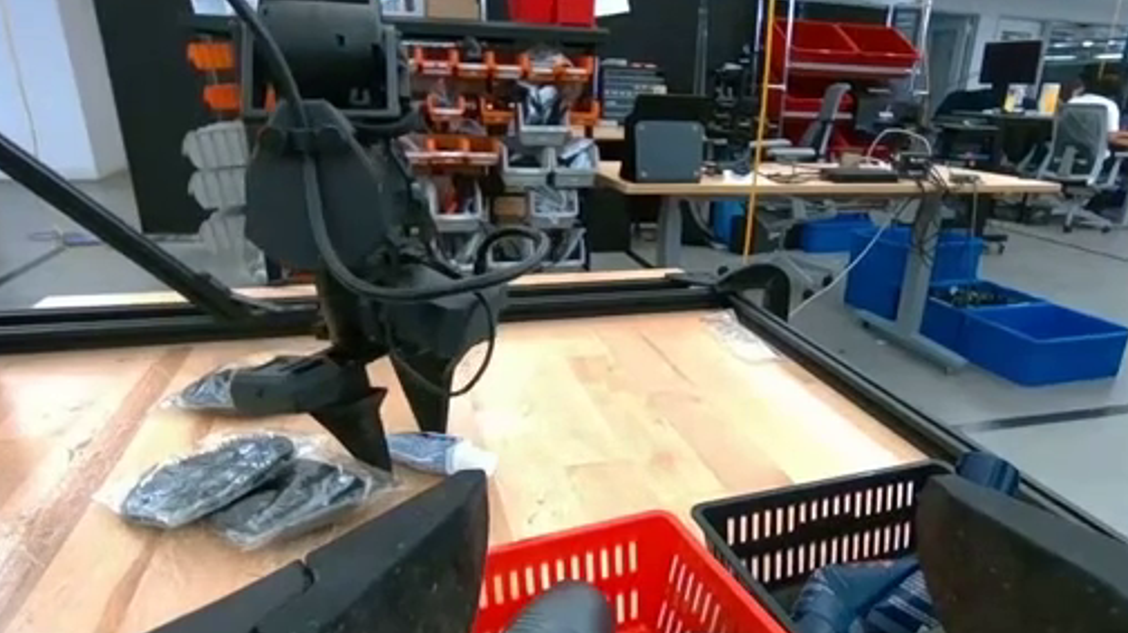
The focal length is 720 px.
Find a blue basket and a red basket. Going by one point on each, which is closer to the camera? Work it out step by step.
Blue basket: at (1044, 345), depth ≈ 277.0 cm
Red basket: at (636, 553), depth ≈ 32.4 cm
Comparison: 32.4 < 277.0
Answer: red basket
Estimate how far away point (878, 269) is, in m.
3.397
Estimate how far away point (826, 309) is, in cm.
367.2
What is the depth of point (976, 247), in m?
3.422
